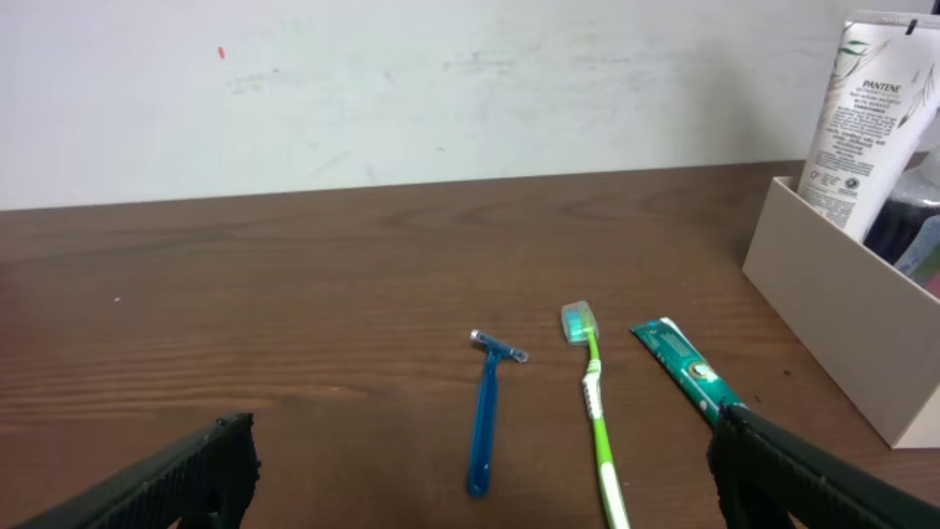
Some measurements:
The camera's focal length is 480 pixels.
Along the horizontal axis, does the gripper sit right of the blue razor at (501, 351)?
Answer:
no
Determine whether the teal toothpaste tube at (707, 390) must move left or right to become horizontally centred in the image.
Answer:
left
Need to move the gripper toward the toothbrush at (579, 324) — which way sideways should it go?
Answer:
right
